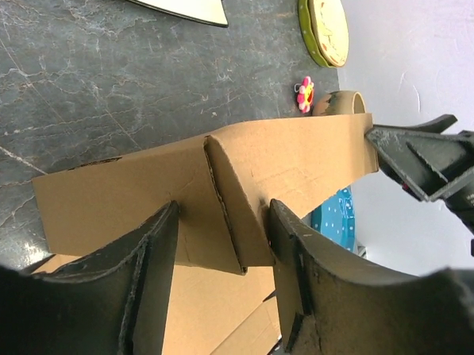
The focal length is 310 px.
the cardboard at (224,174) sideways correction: right: 0.1 cm
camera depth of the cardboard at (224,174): 13.2 cm
